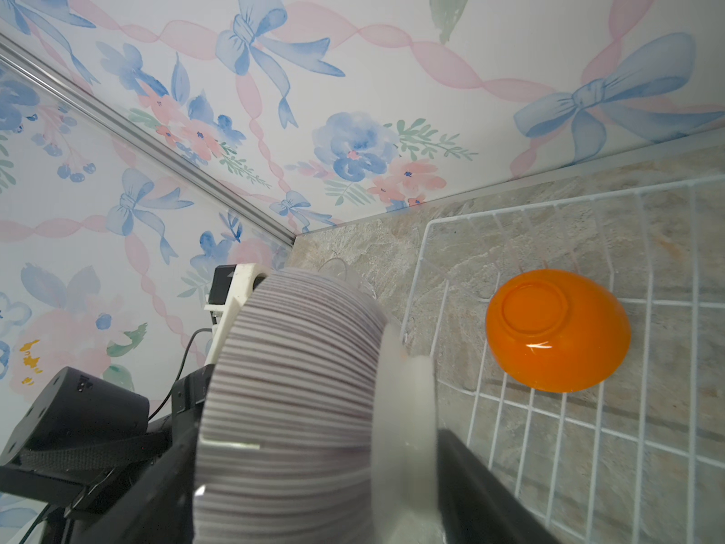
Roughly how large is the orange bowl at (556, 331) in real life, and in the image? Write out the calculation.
True size ≈ 10.7 cm
Edges: (538, 390), (576, 274)
Size in pixels = √((576 − 538)² + (390 − 274)²) = 122 px
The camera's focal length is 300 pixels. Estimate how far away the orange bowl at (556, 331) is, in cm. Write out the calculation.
Depth = focal length × true size ÷ size in pixels = 300 × 10.7 ÷ 122 = 26.3 cm
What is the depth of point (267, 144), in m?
0.583
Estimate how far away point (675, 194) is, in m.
0.302
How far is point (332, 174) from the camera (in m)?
0.599
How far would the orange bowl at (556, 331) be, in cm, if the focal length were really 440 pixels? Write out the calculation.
Depth = focal length × true size ÷ size in pixels = 440 × 10.7 ÷ 122 = 38.6 cm
